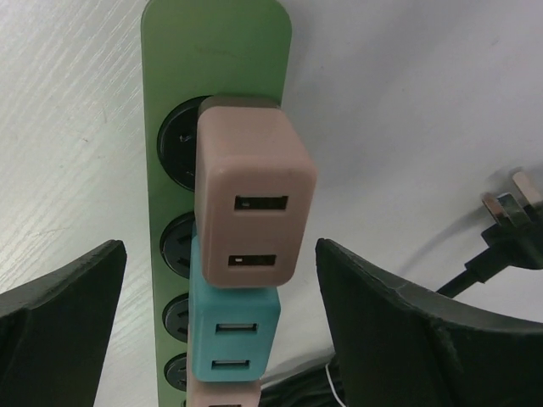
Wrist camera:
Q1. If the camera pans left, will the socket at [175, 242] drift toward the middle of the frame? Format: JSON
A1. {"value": "yes"}

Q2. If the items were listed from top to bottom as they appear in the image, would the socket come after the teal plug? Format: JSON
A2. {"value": "no"}

